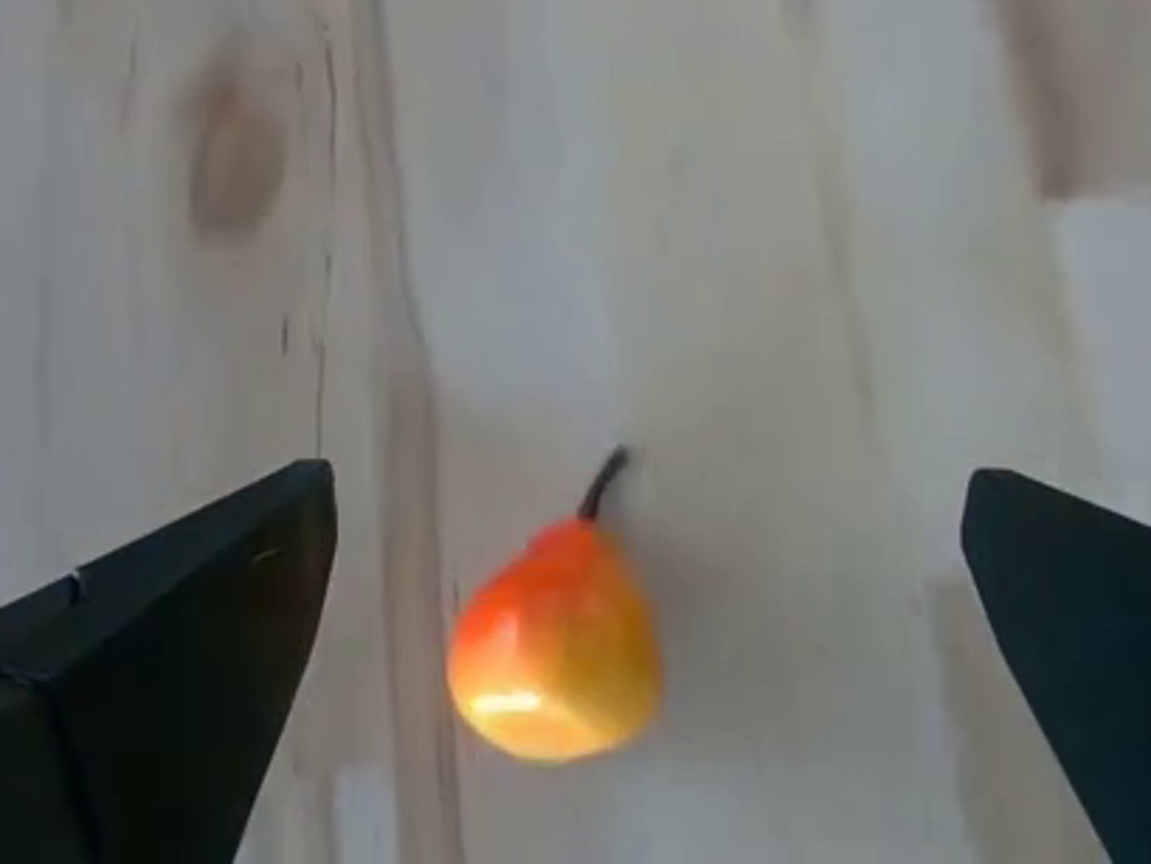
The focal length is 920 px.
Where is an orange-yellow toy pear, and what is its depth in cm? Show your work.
Position in the image: (550, 648)
Opposite edges: (453, 626), (642, 597)
Size in pixels = √((642 − 453)² + (626 − 597)²) = 191 px
Actual size ≈ 2.8 cm
Distance = focal length × actual size ÷ size in pixels = 920 × 2.8 ÷ 191 = 13.5 cm
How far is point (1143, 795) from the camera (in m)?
0.08
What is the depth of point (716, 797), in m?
0.15
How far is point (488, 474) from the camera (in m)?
0.16
